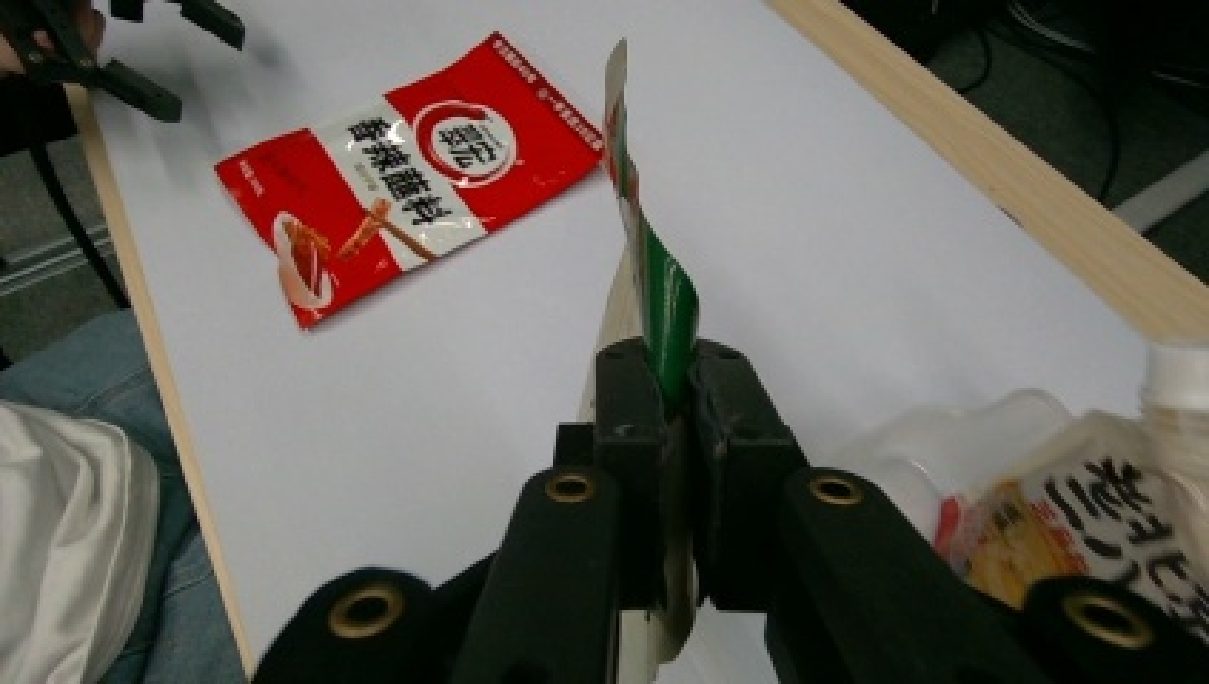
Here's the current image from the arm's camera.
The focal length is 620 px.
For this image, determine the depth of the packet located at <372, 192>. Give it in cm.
It's about 40 cm away.
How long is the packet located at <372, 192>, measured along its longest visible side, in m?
0.22 m or so.
